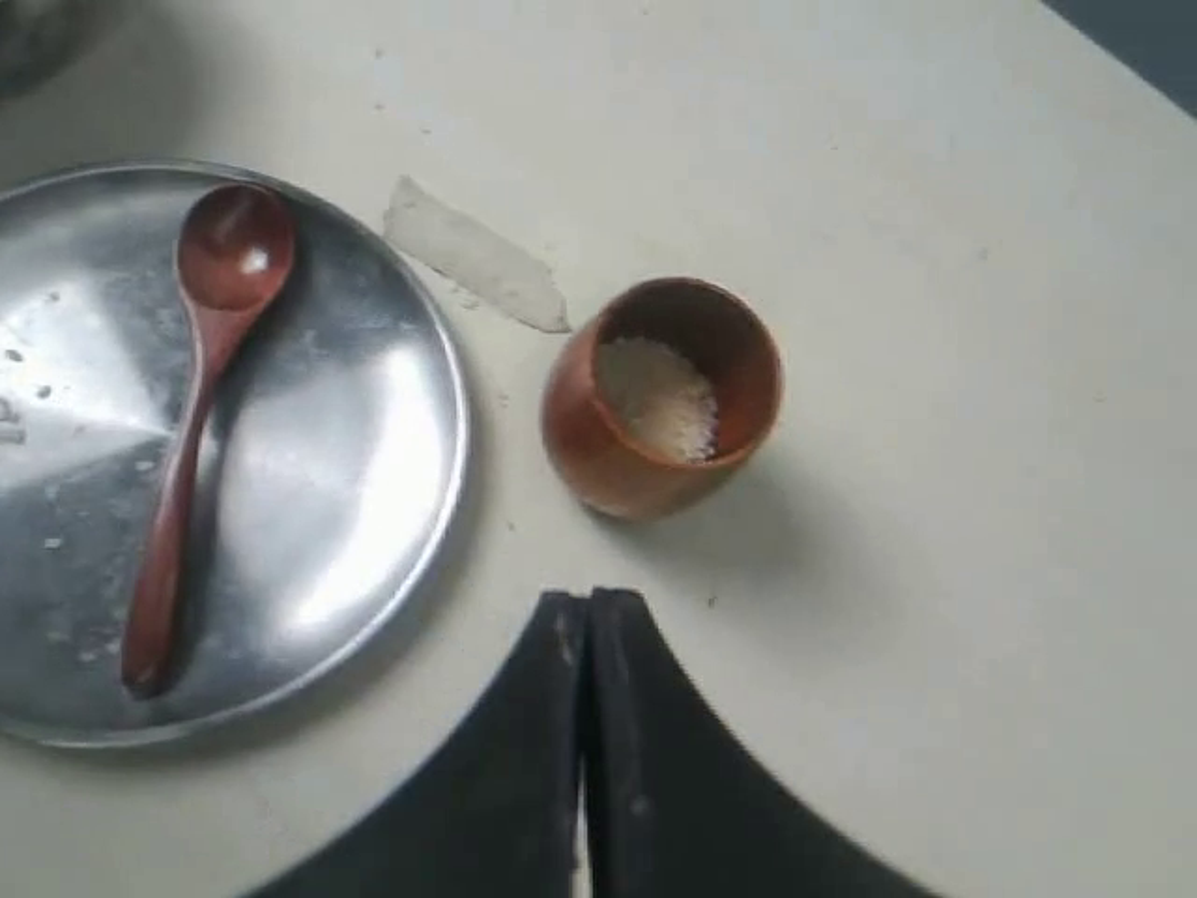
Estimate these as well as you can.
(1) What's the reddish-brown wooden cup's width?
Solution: 3.3 inches
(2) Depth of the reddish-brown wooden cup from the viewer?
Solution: 11.6 inches
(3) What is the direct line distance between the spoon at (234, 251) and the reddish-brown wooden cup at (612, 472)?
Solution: 6.5 inches
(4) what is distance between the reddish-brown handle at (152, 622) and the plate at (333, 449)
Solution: 3.1 inches
